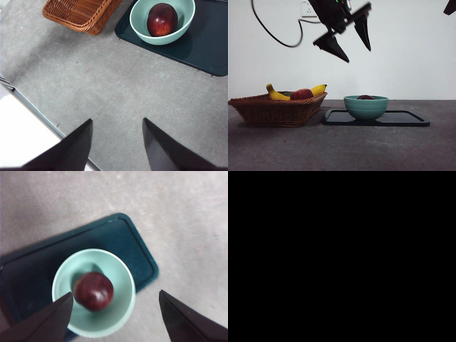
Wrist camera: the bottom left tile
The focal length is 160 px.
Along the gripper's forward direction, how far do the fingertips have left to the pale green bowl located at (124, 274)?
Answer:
about 13.7 cm
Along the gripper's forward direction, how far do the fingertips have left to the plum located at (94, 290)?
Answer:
about 10.9 cm
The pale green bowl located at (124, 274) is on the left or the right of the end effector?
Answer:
right
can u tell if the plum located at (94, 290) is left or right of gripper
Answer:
left
